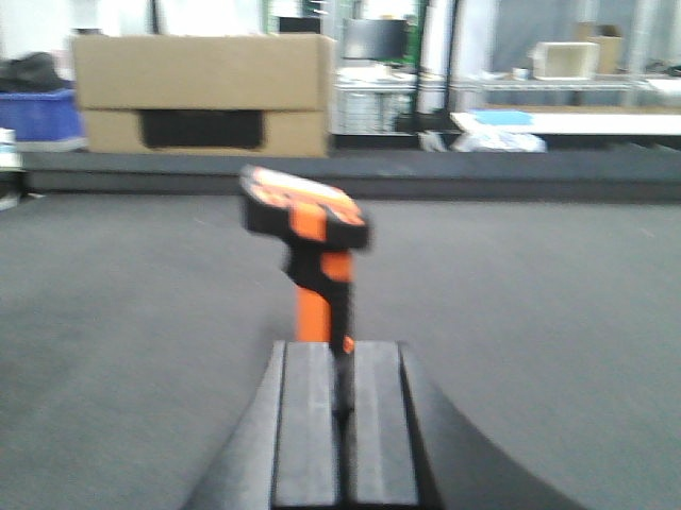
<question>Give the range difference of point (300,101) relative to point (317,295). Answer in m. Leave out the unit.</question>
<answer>0.603</answer>
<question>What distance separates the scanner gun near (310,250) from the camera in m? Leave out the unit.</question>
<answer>0.401</answer>
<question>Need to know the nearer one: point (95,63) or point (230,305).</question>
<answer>point (230,305)</answer>
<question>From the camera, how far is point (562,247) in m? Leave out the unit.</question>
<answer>0.756</answer>
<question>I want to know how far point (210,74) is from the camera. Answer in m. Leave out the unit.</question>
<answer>1.003</answer>
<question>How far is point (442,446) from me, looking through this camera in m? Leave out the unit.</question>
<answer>0.080</answer>
